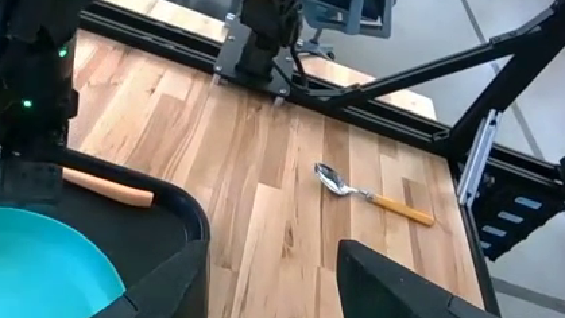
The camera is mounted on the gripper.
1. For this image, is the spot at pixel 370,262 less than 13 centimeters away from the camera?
yes
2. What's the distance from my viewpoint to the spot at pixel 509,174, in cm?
79.7 centimeters
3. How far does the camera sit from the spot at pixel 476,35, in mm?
4054 millimeters
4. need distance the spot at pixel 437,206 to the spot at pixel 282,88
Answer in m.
0.302 meters
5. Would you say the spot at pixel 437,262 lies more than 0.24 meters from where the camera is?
yes
